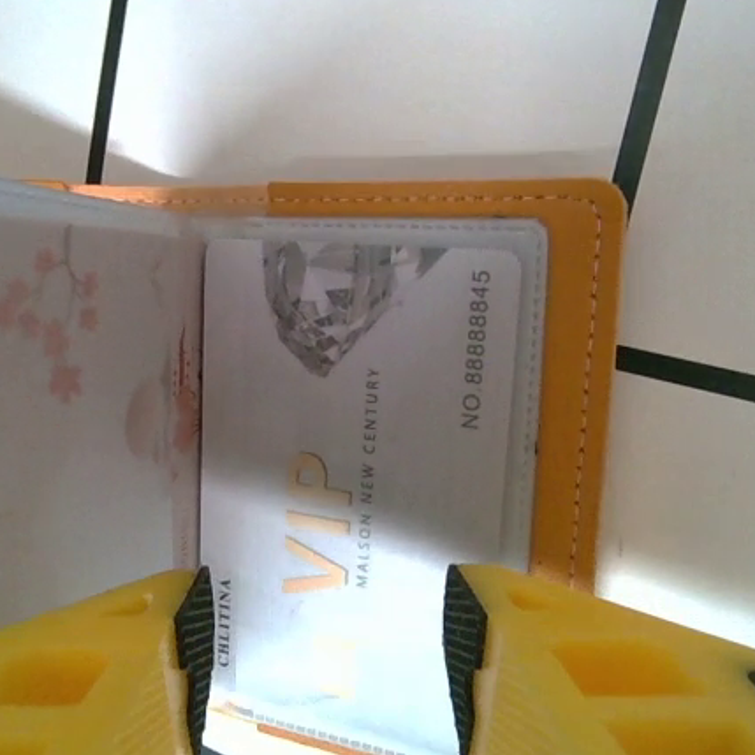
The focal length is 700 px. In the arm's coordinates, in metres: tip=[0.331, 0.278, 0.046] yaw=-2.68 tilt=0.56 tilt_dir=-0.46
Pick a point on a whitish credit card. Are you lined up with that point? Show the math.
Whitish credit card: pixel (358, 446)
Spot straight below the gripper: (385, 543)
Offset right in the image ≈ -0.004 m
Offset up in the image ≈ 0.017 m
Image right, in the arm's axes = (cos(yaw), sin(yaw)) = (cos(-2.68), sin(-2.68)) = (-0.895, -0.445)
Image up, in the arm's axes = (-sin(yaw), cos(yaw)) = (0.445, -0.895)
Move = offset right × image right + offset up × image up = -0.004 × (-0.895, -0.445) + 0.017 × (0.445, -0.895) = (0.011, -0.013) m
Goal = tip + move = (0.331, 0.278) + (0.011, -0.013) = (0.342, 0.265) m
Length of the move = √(0.011² + (-0.013)²) = 0.017 m
Lined up (within 0.02 m)? 0.017 < 0.02, so yes
